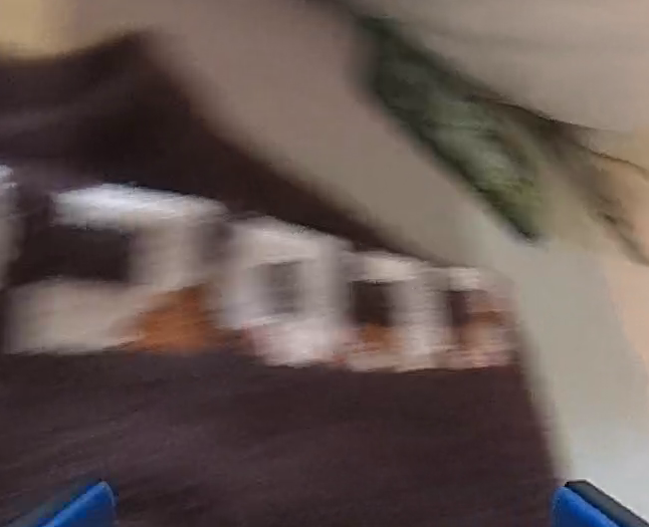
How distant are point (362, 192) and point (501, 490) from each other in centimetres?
15.1

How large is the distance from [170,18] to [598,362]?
317 millimetres

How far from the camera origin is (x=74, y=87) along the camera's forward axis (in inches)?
8.93

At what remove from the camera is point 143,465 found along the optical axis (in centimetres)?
17.6

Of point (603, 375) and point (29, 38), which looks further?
point (603, 375)

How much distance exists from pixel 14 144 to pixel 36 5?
9.0 cm

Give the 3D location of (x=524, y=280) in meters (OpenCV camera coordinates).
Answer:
(0.115, 0.009, 0.421)

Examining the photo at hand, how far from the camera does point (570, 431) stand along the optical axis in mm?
375

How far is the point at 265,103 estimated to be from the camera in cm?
32.9

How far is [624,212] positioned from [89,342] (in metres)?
0.49

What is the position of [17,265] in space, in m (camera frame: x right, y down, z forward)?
(-0.077, 0.000, 0.177)

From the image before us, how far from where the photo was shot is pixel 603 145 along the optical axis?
1.719ft

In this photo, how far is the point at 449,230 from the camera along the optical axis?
38.8 cm

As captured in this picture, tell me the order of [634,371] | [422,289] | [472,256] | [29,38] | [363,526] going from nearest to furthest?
[363,526], [29,38], [422,289], [472,256], [634,371]

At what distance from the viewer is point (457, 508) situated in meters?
0.24

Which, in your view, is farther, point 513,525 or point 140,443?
point 513,525

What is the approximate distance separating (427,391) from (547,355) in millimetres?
159

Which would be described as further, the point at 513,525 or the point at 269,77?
the point at 269,77

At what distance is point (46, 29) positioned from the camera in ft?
0.85

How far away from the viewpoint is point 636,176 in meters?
0.55

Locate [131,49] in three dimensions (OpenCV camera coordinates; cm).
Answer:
(-6.4, -7.2, 23.8)

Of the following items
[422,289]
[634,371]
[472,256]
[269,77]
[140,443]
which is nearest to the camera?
[140,443]

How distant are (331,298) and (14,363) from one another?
112 millimetres
